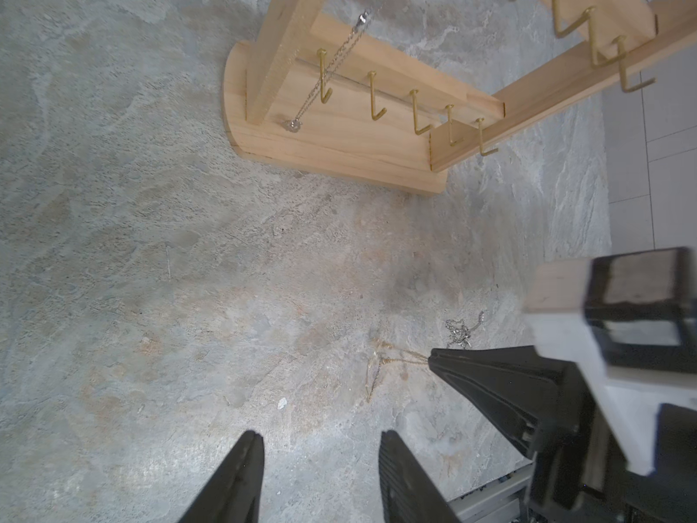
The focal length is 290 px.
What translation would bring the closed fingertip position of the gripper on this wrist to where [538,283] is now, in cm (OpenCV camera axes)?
(9.0, -4.5, 4.2)

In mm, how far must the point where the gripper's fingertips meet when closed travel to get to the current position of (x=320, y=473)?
191

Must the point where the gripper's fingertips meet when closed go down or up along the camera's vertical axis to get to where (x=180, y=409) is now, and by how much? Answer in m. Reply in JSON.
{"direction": "down", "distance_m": 0.042}

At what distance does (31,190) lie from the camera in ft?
0.520

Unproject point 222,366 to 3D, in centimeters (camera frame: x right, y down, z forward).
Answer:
(-9.5, 7.4, 20.8)

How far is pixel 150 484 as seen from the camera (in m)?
0.176

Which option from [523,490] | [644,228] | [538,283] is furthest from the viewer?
[644,228]

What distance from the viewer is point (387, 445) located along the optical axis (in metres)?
0.085

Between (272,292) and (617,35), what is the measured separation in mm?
271

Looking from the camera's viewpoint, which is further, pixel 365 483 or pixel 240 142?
pixel 365 483

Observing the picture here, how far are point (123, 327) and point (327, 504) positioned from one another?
215 millimetres

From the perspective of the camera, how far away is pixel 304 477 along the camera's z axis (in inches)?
9.25

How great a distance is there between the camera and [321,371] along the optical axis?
25.2cm

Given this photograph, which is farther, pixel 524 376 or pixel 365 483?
pixel 365 483

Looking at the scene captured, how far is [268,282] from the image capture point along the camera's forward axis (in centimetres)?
23.3

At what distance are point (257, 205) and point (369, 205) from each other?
0.379 ft

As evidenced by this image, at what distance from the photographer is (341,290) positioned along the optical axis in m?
0.271

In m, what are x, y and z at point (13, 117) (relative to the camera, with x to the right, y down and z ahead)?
(-0.198, -0.080, 0.157)

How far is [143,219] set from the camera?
18.9cm

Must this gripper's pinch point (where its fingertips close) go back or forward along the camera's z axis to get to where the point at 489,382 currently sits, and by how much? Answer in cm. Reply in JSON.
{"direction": "forward", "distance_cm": 10.1}

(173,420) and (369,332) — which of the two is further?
(369,332)

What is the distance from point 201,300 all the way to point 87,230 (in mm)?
81

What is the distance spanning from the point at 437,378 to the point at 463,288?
106 millimetres

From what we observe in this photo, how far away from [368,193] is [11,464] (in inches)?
12.26

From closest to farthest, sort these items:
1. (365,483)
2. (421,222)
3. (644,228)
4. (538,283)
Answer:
(538,283)
(365,483)
(421,222)
(644,228)

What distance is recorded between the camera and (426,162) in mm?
334

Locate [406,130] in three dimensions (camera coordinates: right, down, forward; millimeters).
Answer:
(58, -128, 319)
